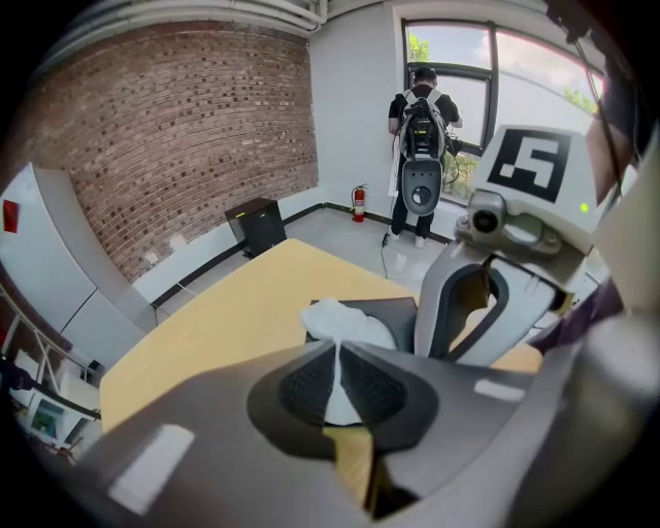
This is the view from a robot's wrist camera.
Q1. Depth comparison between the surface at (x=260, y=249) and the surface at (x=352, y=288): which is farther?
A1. the surface at (x=260, y=249)

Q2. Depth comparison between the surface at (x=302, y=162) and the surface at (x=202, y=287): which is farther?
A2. the surface at (x=302, y=162)

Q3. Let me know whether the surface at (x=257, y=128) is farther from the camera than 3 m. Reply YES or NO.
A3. NO

